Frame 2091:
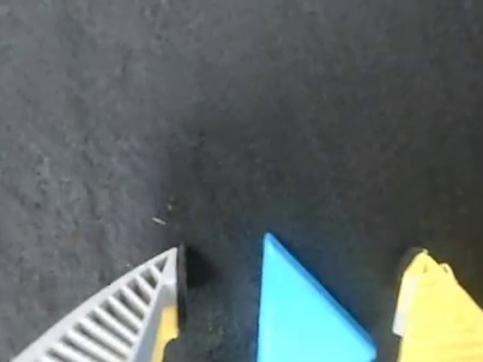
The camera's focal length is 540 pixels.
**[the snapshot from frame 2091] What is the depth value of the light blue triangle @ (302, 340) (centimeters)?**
11.1 cm.

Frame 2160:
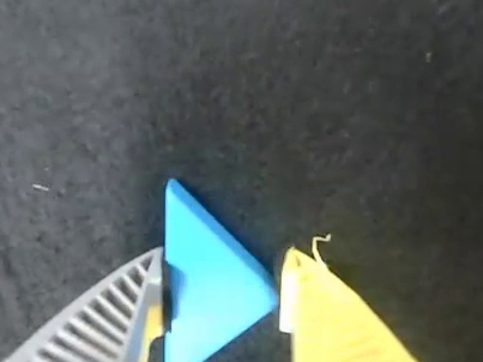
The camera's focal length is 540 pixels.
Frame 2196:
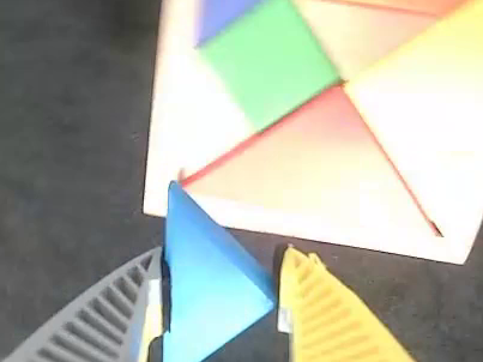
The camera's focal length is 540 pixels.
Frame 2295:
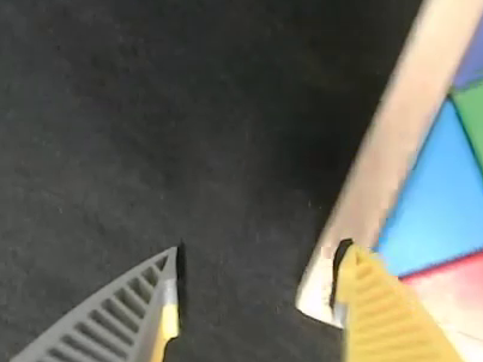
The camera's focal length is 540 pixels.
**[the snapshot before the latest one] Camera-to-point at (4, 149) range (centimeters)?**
21.2 cm.

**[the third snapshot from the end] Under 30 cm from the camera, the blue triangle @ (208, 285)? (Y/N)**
Y.

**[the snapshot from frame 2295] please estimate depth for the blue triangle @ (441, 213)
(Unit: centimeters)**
12.5 cm.

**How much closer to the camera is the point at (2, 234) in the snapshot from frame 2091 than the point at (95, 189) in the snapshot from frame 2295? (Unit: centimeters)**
3.0 cm.

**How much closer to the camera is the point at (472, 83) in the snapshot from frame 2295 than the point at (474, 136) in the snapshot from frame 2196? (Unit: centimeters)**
7.8 cm.

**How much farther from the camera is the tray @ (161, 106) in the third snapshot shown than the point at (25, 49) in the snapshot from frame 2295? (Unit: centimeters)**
6.9 cm.

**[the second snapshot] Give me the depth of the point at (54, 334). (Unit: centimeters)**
9.2 cm.

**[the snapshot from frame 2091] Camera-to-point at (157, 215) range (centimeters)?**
10.8 cm.

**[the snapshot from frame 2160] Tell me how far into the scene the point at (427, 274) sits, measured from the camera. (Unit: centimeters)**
11.3 cm.

